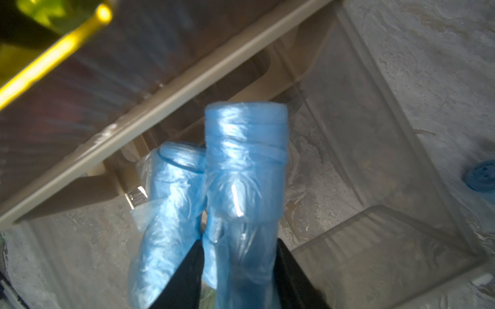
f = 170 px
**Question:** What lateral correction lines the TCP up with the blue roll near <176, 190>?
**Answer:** 4.0cm left

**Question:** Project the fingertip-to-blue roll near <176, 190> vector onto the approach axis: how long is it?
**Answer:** about 2.3cm

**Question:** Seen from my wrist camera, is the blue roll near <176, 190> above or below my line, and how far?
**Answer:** 1.9cm up

